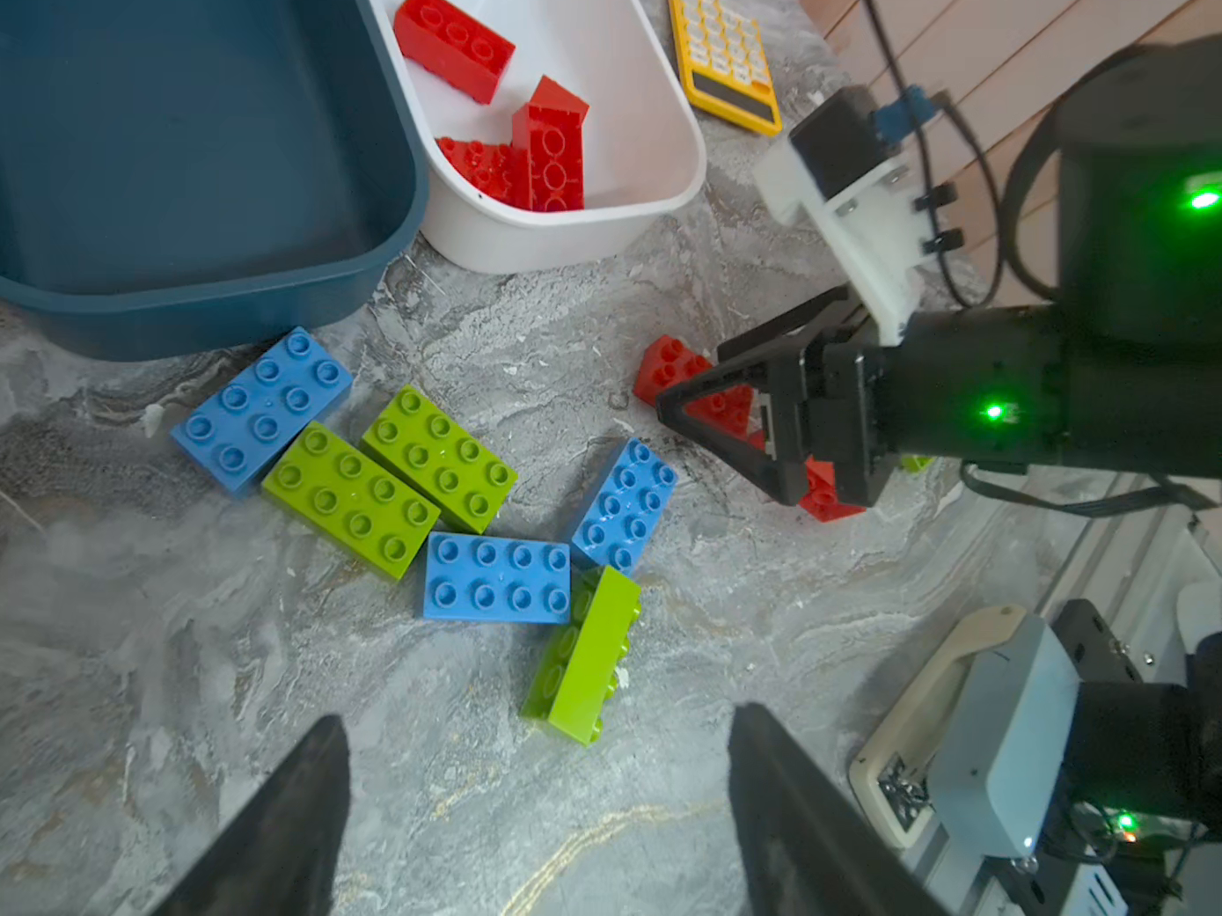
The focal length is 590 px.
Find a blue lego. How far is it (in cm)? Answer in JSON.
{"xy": [243, 426], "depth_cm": 22.9}
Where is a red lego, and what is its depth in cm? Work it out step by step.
Position in the image: (448, 41)
Edges: (433, 72), (470, 17)
Span in pixels = √((470 − 433)² + (72 − 17)²) = 66 px
Physical span ≈ 3.9 cm
Distance from the camera = focal length × physical span / span in pixels = 590 × 3.9 / 66 = 34.9 cm
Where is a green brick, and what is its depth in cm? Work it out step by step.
Position in the image: (325, 481)
Edges: (285, 453), (420, 546)
Span in pixels = √((420 − 285)² + (546 − 453)²) = 164 px
Physical span ≈ 6.3 cm
Distance from the camera = focal length × physical span / span in pixels = 590 × 6.3 / 164 = 22.7 cm
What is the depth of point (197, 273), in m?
0.26
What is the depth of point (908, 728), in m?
0.31
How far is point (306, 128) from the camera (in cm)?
30.3
